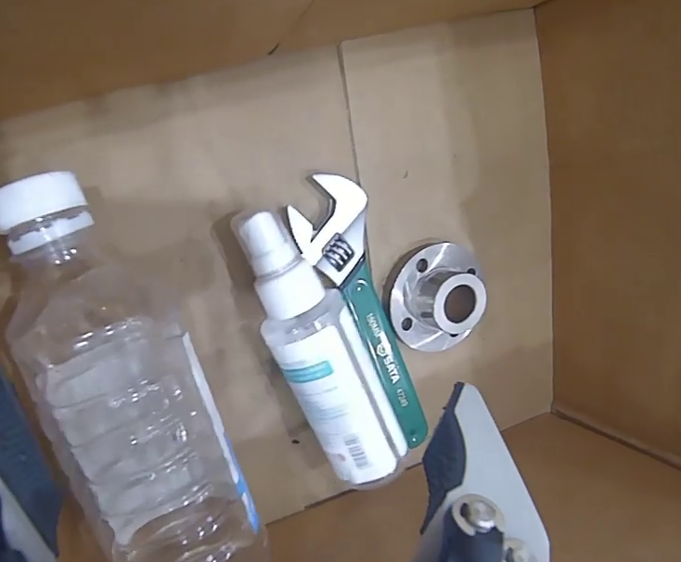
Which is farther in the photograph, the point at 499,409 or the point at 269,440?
the point at 499,409

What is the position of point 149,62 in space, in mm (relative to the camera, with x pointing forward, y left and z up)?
(148, 62, 72)

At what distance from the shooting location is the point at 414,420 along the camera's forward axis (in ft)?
0.752

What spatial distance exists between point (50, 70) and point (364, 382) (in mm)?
163

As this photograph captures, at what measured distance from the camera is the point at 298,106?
0.194 metres

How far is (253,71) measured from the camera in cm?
18.6

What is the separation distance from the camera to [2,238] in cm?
14.8

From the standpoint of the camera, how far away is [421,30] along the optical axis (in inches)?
8.47

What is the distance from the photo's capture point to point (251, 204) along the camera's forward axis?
189 mm

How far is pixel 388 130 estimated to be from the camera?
0.210 meters

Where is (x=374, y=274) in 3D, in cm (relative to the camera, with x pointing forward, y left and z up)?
(21.6, -1.5, 0.2)

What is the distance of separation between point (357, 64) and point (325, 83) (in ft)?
0.052

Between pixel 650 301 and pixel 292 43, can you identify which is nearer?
pixel 292 43

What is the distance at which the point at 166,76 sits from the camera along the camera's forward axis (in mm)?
167

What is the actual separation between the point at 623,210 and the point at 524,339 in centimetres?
7.4

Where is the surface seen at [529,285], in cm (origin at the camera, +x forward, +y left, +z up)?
(26.1, -9.6, -0.4)

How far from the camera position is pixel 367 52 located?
8.05 inches

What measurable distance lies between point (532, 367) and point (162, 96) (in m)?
0.233

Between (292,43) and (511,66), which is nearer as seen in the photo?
(292,43)

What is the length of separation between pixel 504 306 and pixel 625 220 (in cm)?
6.2

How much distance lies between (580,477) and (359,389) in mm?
129
